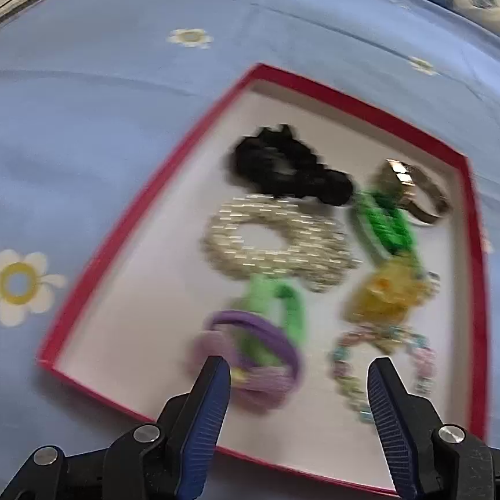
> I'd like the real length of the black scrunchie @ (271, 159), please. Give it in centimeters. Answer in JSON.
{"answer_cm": 7.0}
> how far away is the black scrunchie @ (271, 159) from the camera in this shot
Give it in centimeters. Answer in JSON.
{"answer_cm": 22.4}
